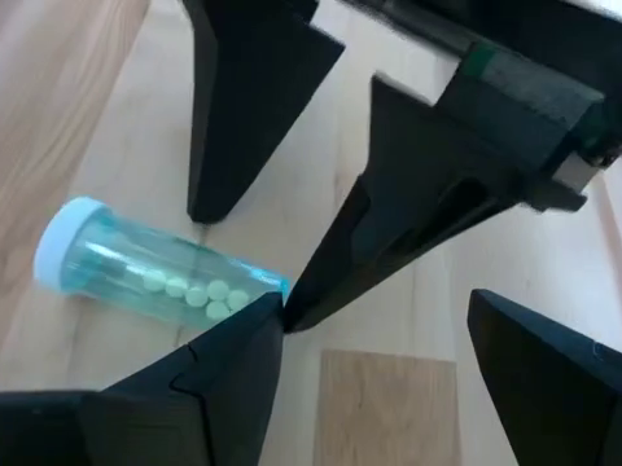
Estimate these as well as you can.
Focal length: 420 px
The small bottle located at (x=108, y=259) sits toward which compass direction, west or east, if this photo was taken with the camera level and looking south? Format: JSON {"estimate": "east"}
Would a gripper starting at the right edge of the image have more or less risk of hitting the small bottle located at (x=108, y=259) than one at the left edge? Format: JSON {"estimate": "less"}
